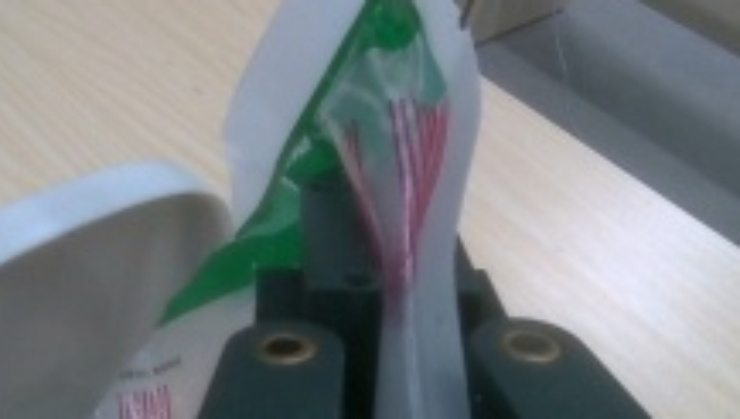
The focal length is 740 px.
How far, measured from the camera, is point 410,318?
0.077 metres

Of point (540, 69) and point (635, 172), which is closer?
point (635, 172)

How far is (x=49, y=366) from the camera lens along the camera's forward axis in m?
0.144

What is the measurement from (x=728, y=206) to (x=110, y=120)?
173.3 cm

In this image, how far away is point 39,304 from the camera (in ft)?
0.416

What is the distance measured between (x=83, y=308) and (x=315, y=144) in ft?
0.209

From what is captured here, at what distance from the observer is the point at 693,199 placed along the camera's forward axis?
181.3 centimetres

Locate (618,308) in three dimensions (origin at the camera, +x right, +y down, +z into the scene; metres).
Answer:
(0.135, 0.054, 0.426)

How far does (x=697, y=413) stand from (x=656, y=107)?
1.845m

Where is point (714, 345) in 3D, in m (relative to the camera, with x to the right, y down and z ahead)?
(0.185, 0.074, 0.427)

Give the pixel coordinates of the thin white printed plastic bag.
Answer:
(346, 107)

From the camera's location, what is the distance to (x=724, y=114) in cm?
216.3

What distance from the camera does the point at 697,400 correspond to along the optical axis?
39.2cm

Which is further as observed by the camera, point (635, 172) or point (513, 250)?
point (635, 172)

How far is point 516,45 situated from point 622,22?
51.9 cm

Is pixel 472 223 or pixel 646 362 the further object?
pixel 472 223

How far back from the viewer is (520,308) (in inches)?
15.83

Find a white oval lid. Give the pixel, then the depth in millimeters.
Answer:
(22, 318), 126 millimeters

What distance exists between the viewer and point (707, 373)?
409mm
